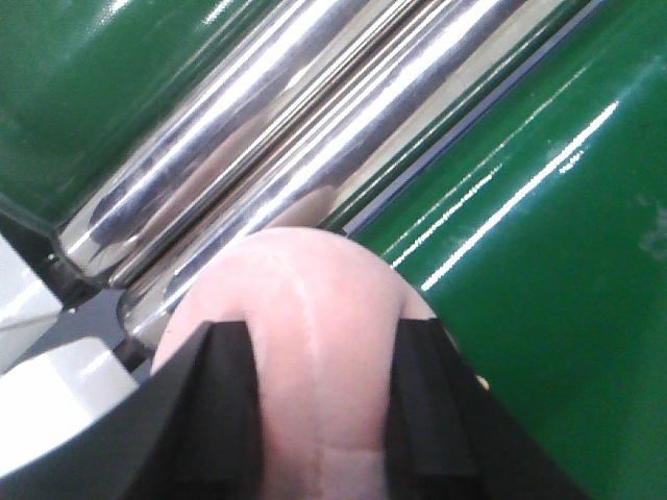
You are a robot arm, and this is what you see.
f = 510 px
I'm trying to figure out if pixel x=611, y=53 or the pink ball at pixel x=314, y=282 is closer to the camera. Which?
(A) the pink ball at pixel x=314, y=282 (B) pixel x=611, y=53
A
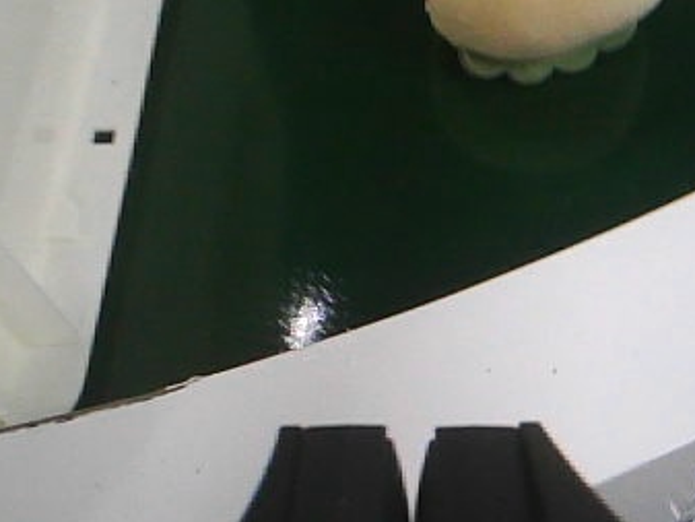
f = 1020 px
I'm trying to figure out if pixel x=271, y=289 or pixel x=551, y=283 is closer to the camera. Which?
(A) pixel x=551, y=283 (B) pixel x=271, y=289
A
